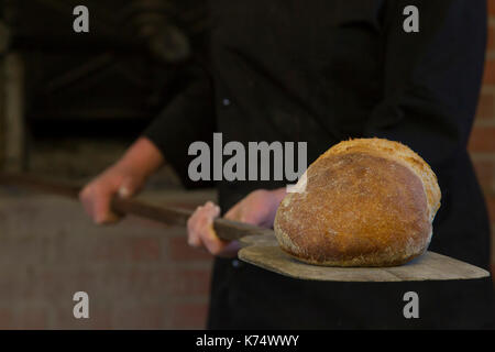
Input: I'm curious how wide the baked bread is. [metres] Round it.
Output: 0.2 metres.
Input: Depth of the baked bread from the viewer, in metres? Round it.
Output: 1.4 metres.
